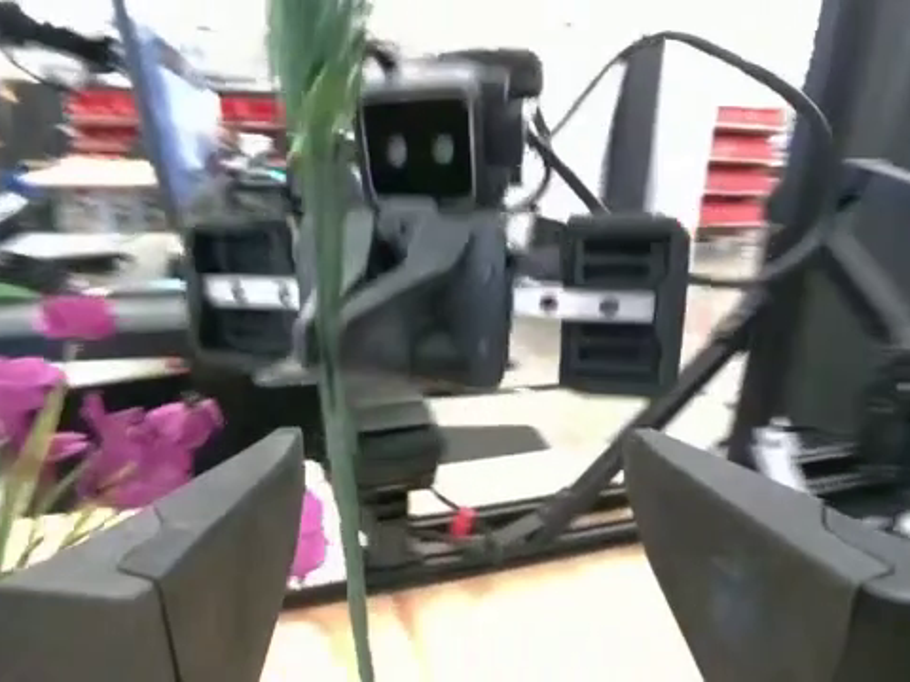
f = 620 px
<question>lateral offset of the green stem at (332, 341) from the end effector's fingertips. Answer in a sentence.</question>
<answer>My estimate is 3.0 cm left.</answer>
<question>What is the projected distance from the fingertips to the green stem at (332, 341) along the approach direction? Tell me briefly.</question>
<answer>About 4.7 cm.</answer>
